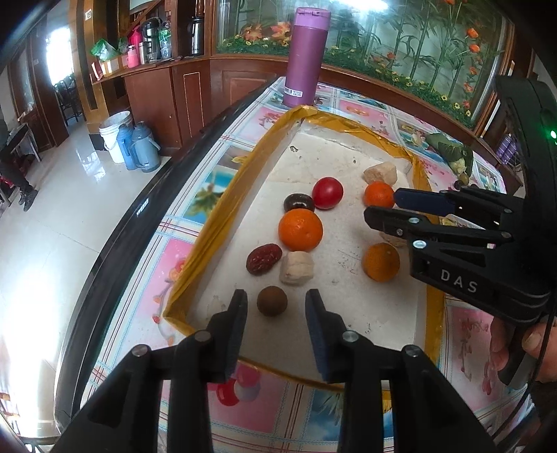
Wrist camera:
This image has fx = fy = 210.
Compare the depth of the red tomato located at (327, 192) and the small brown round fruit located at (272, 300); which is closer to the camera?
the small brown round fruit
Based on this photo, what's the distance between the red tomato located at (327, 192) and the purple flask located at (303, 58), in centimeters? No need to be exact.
29 cm
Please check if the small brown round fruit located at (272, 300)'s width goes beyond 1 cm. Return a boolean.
true
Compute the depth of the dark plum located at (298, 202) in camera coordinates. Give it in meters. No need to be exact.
0.18 m
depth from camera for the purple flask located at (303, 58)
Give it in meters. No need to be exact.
0.27 m
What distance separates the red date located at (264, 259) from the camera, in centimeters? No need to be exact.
16 cm
